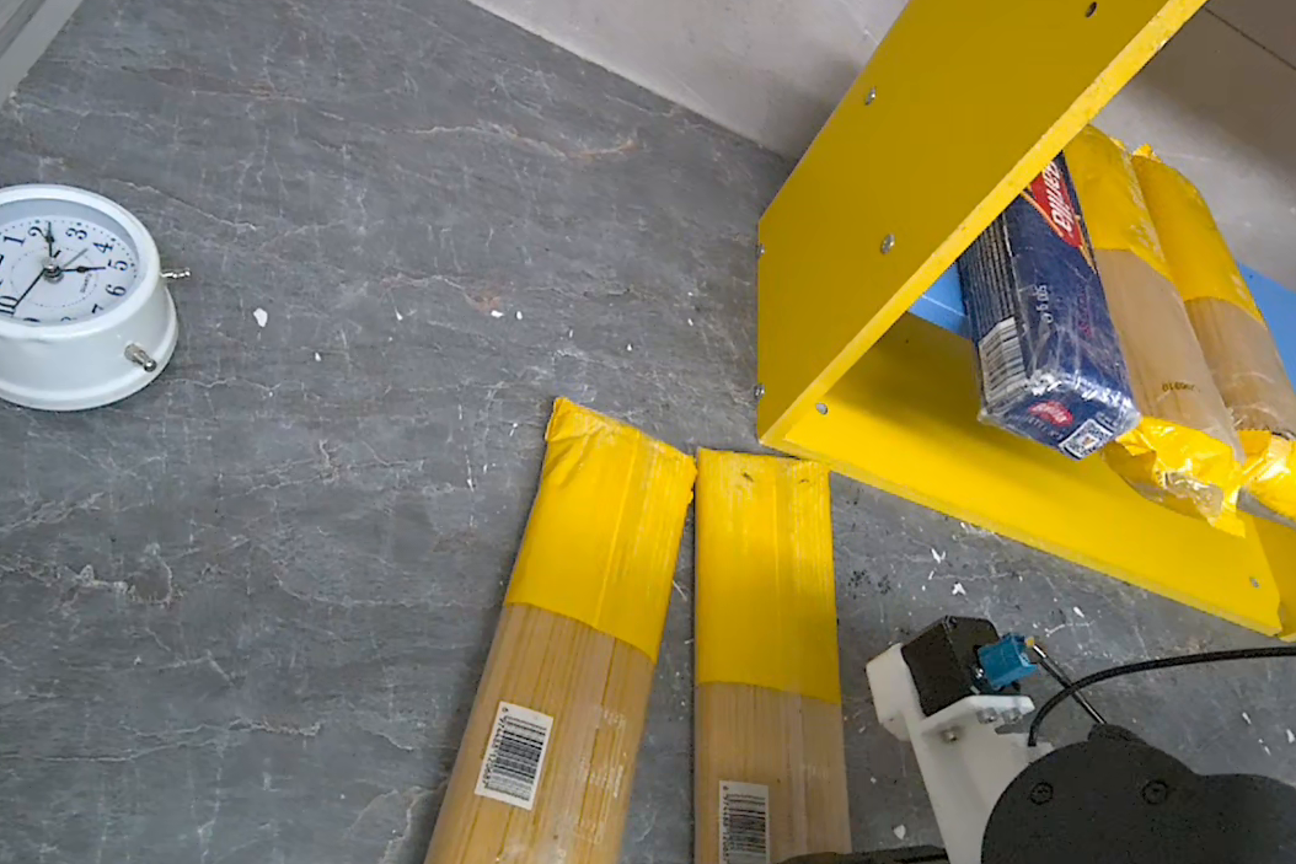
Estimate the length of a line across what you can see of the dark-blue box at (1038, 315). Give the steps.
Actual size ≈ 6.7 cm
Opposite edges: (971, 335), (1105, 297)
Apparent size = √((1105 − 971)² + (335 − 297)²) = 139 px
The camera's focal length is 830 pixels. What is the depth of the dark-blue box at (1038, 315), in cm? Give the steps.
Distance from the camera = focal length × actual size / apparent size = 830 × 6.7 / 139 = 40.0 cm
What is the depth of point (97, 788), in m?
0.311
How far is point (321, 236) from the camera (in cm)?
46.8
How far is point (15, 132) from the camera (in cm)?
42.0
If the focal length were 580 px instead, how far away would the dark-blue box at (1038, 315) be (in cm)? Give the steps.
Distance from the camera = focal length × actual size / apparent size = 580 × 6.7 / 139 = 28.0 cm
